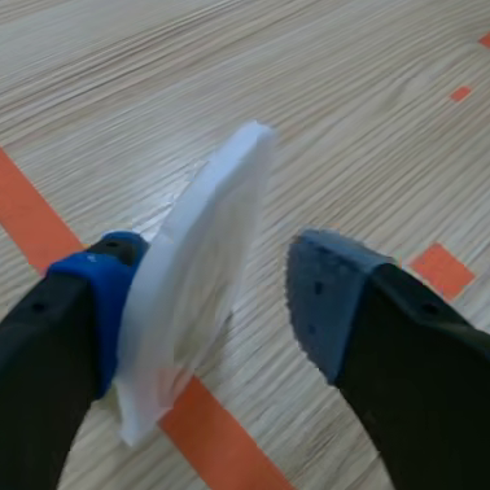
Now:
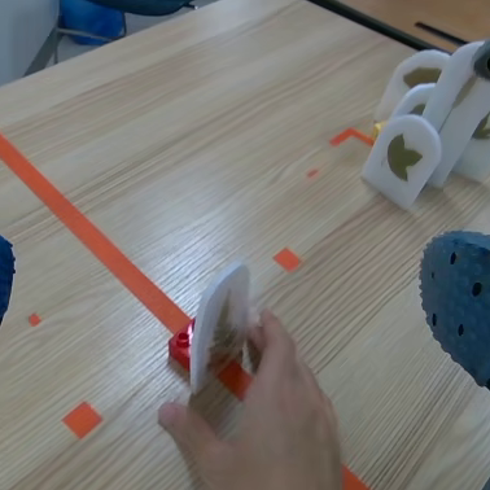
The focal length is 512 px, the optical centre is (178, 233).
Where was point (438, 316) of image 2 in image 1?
on the gripper
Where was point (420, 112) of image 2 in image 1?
out of view
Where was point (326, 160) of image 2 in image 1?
[480, 71]
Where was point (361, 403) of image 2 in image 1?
out of view
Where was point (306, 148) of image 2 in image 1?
[440, 49]
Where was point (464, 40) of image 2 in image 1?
out of view
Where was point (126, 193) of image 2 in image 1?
[98, 111]
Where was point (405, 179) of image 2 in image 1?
out of view
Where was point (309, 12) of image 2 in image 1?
out of view
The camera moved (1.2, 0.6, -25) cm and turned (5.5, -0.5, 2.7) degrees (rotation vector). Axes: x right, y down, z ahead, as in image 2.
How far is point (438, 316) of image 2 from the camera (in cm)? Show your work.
In image 1: it moves with the camera, so can't triangulate
Estimated depth ≈ 10.5 cm
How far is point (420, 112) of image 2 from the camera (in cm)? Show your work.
In image 1: out of view, so can't triangulate
Estimated depth ≈ 50.3 cm
